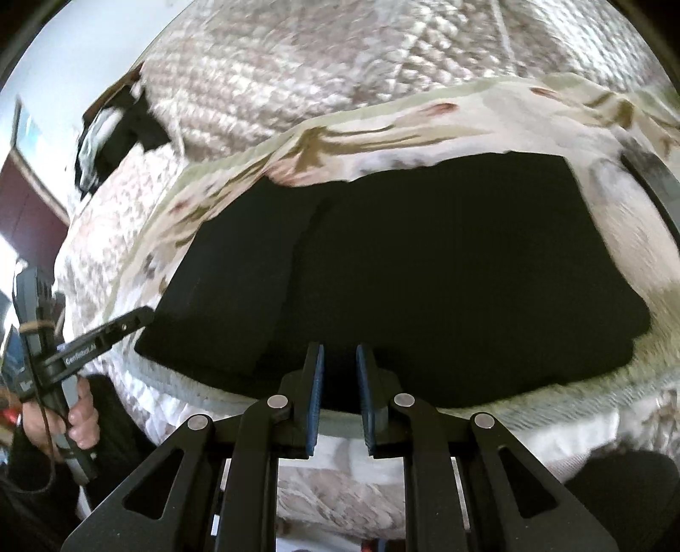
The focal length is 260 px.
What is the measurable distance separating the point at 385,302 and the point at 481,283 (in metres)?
0.055

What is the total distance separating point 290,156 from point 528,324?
0.362 metres

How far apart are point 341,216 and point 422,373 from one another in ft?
0.424

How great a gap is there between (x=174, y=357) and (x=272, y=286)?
11.5 cm

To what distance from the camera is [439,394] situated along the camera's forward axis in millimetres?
108

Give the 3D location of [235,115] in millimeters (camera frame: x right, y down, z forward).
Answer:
(-231, -380, 464)

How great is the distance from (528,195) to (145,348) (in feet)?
1.202

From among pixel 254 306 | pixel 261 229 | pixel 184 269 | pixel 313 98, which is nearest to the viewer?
pixel 254 306

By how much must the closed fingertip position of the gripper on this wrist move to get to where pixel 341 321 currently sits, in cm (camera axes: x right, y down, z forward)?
(0.1, -1.6, 1.6)

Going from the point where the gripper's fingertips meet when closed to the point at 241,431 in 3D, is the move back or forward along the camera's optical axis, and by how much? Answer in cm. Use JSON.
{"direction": "back", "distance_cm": 6.7}

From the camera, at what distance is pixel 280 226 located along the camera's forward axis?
220 mm

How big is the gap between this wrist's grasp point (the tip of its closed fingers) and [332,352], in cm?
0.9

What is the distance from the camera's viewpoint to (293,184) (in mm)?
296

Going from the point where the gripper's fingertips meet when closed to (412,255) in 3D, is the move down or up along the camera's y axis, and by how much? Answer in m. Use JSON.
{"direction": "up", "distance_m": 0.054}

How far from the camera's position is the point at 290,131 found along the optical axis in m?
0.425

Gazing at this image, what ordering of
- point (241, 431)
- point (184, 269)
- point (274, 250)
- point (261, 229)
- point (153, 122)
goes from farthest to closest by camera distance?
point (153, 122) > point (184, 269) > point (261, 229) > point (274, 250) > point (241, 431)

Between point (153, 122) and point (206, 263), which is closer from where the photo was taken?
point (206, 263)

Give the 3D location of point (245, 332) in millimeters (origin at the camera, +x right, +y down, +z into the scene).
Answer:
(-63, 32, 168)

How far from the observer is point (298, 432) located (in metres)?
0.068

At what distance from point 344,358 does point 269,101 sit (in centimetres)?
53.9

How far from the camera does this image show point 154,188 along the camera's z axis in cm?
48.5

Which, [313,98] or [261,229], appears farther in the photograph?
[313,98]

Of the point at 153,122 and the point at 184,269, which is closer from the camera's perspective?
the point at 184,269

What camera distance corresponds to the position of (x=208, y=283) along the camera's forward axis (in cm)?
21.9

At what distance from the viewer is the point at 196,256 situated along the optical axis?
0.872 ft

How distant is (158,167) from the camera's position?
49.2 cm

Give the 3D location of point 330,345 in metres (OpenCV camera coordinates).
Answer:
(-0.004, 0.033, 0.140)
